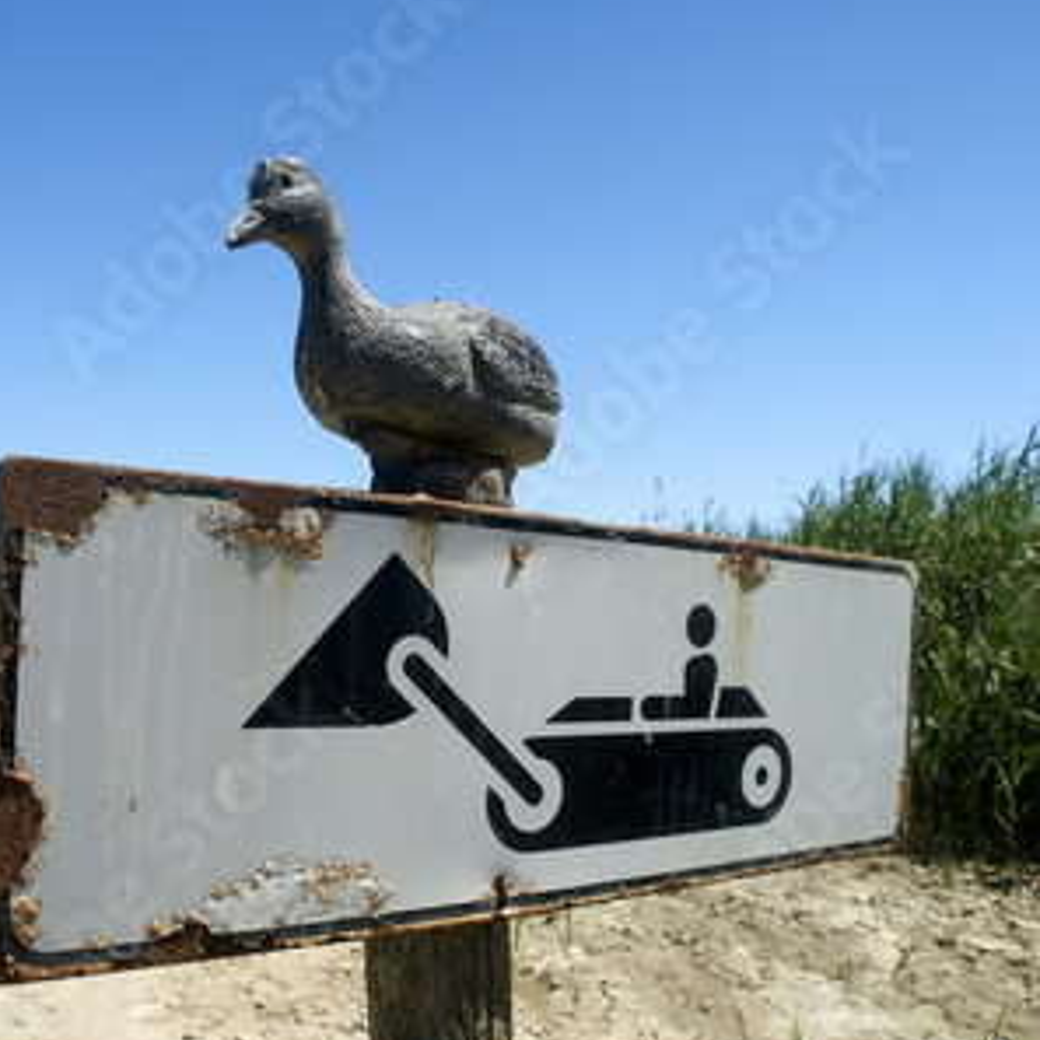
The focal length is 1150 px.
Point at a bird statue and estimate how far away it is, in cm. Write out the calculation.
Position in the image: (400, 358)
Opposite edges: (250, 180), (512, 477)
Span in pixels = √((512 - 250)² + (477 - 180)²) = 396 px
Physical span ≈ 32.0 cm
Distance from the camera = focal length · physical span / span in pixels = 1150 · 32.0 / 396 = 92.9 cm
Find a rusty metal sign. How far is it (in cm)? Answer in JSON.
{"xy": [397, 712], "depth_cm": 69.9}
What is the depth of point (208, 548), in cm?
63.6
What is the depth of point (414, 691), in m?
0.704
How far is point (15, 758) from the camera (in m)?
0.582
